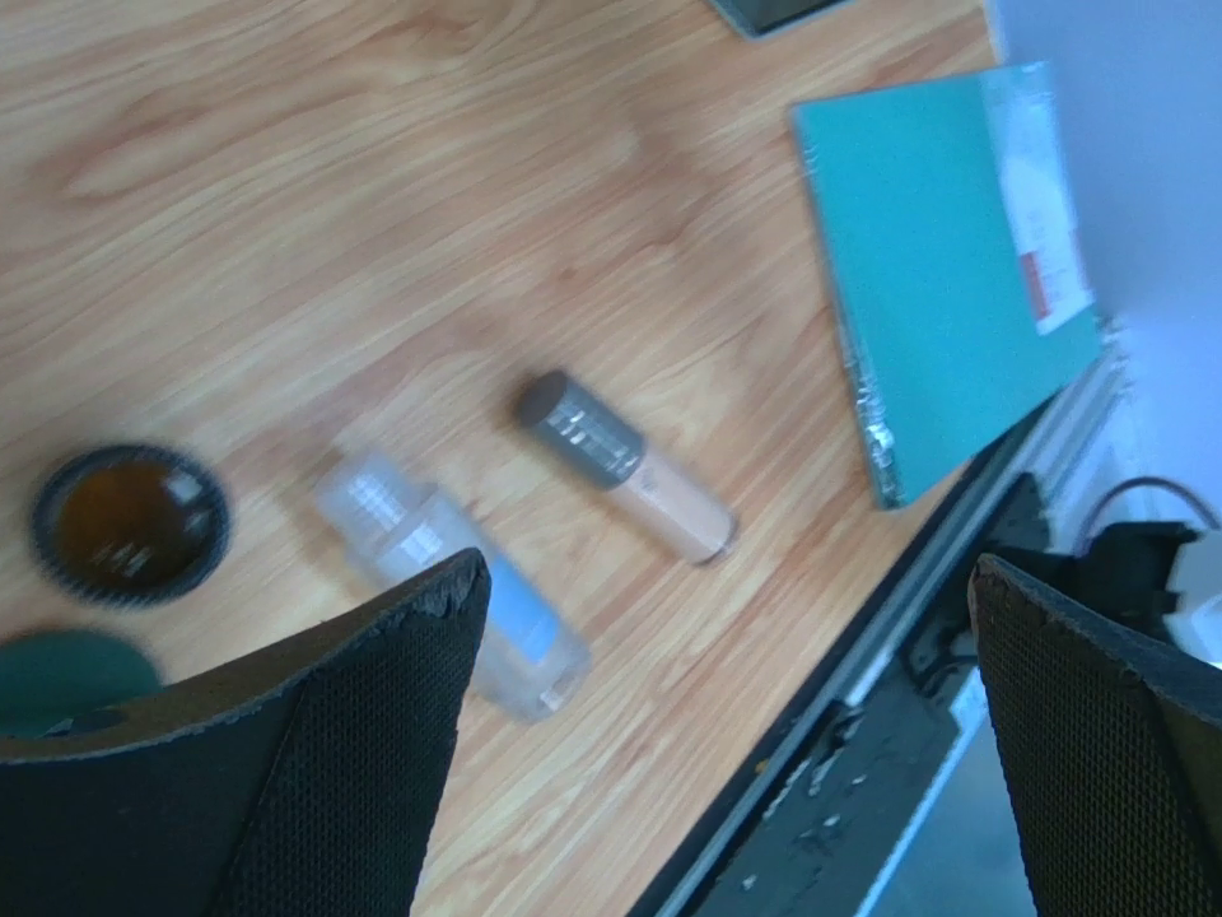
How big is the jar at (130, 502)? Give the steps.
Real size: about 4.4 cm
Endpoints: (130, 443), (130, 605)
Size in the image = 605 - 443 = 162 px
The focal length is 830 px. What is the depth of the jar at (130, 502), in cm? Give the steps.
Distance from the camera = focal length * real size / size in the image = 830 * 4.4 / 162 = 22.5 cm
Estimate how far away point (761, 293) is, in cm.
43.0
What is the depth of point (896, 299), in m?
0.501
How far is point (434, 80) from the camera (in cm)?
30.5
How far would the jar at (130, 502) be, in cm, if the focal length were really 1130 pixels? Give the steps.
Distance from the camera = focal length * real size / size in the image = 1130 * 4.4 / 162 = 30.7 cm
